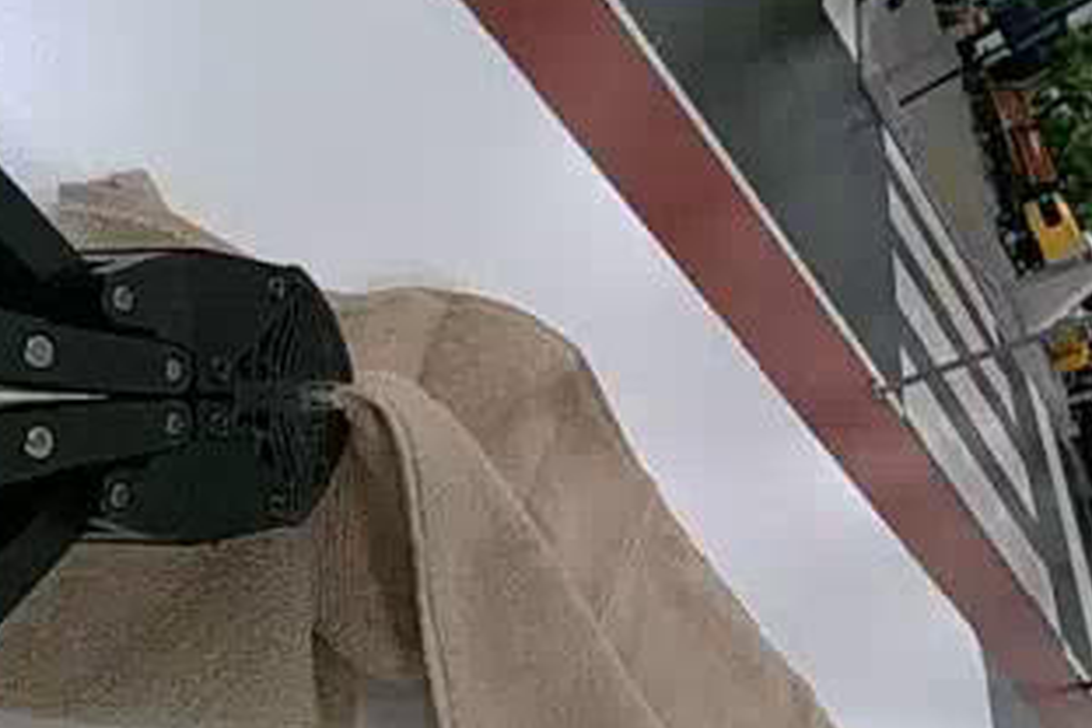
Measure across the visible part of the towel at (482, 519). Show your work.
Physical size ~ 18.8 cm
Endpoints: (437, 718), (529, 316)
Apparent size = sqrt((529 - 437)**2 + (718 - 316)**2) = 412 px
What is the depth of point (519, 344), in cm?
37.1
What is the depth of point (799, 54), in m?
4.765
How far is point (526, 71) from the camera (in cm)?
214.4
